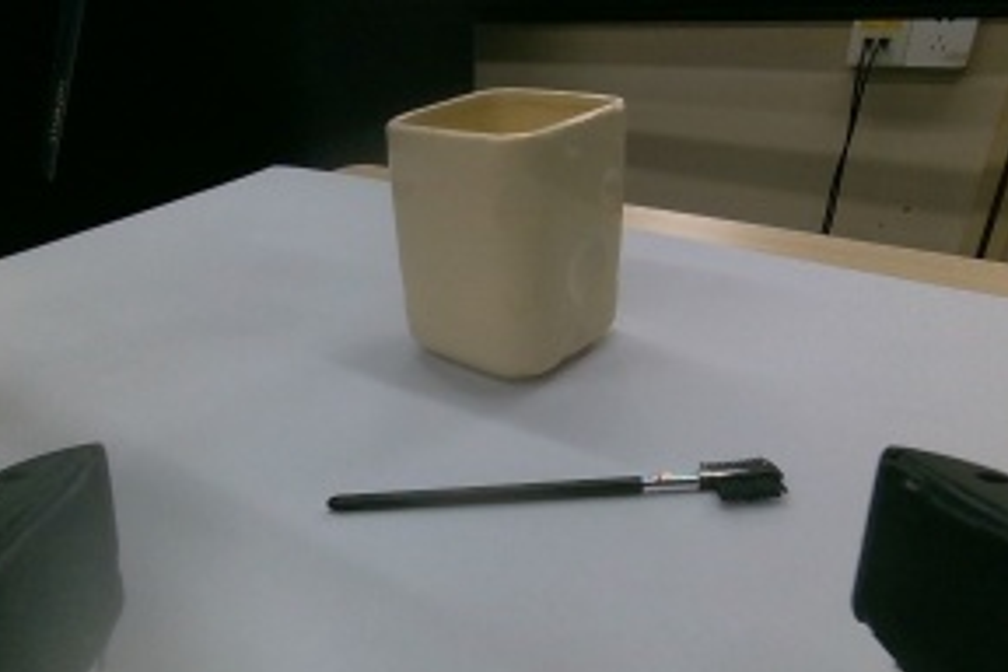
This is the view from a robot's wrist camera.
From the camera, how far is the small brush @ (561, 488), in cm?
27.4 cm

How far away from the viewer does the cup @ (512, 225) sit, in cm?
29.7 cm

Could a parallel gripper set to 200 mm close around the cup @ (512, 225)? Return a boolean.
true

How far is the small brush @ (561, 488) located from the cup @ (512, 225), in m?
0.104 m

